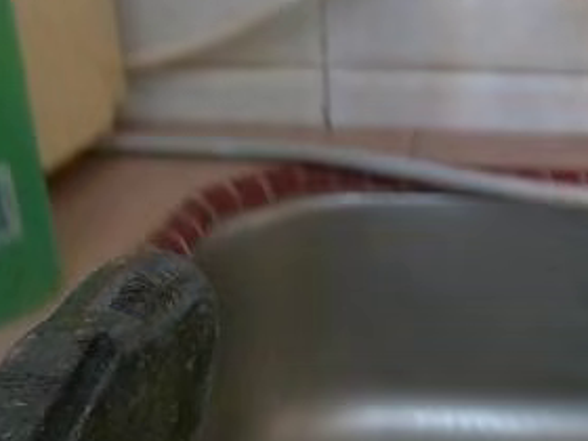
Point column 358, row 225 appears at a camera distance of 17.6 inches.
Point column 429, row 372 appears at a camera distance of 18.5 inches.
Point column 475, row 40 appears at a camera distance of 19.2 inches.
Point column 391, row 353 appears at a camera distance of 18.4 inches.
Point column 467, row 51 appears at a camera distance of 19.3 inches.
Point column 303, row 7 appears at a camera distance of 19.7 inches.
